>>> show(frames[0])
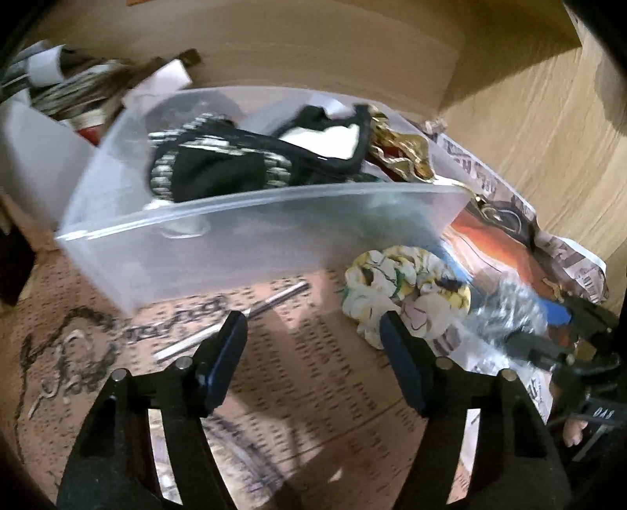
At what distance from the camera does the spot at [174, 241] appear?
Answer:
8 centimeters
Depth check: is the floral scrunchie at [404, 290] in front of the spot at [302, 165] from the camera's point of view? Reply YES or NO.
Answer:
NO
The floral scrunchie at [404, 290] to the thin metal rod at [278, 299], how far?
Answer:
8 centimeters
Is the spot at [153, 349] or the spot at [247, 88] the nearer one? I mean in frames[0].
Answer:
the spot at [153, 349]
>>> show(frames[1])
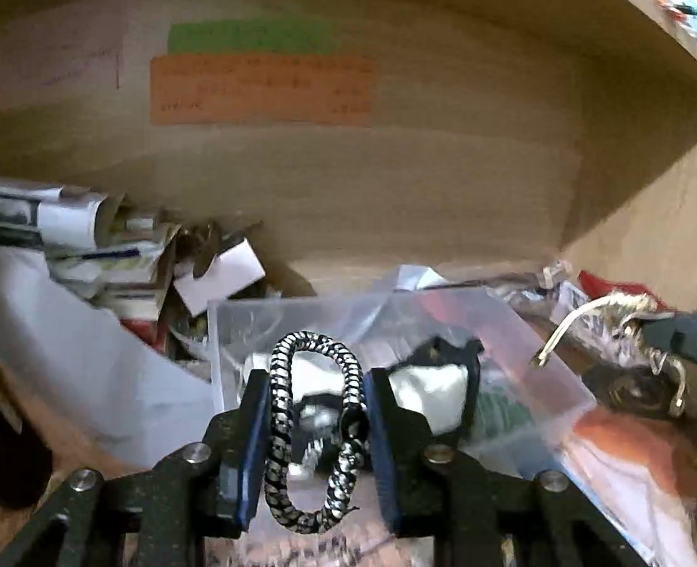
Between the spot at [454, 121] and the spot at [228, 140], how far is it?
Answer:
23 centimeters
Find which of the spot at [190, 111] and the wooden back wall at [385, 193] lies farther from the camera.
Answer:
the wooden back wall at [385, 193]
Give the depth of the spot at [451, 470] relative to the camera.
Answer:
7 centimeters
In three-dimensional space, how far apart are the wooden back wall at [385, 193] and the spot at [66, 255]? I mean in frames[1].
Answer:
30 centimeters
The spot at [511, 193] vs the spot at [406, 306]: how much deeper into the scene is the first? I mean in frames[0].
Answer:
14 centimeters
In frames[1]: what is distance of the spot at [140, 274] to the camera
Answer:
24 centimeters
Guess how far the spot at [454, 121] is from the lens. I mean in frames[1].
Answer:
37 centimeters
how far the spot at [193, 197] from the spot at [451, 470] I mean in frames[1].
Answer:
33 centimeters
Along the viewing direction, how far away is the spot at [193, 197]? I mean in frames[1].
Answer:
33 centimeters
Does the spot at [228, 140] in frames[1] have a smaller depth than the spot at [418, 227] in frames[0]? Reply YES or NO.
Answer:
NO
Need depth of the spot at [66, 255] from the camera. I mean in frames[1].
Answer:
21 centimeters
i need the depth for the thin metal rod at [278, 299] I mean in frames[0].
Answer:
14 centimeters
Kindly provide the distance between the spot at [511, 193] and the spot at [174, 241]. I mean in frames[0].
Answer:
43 centimeters
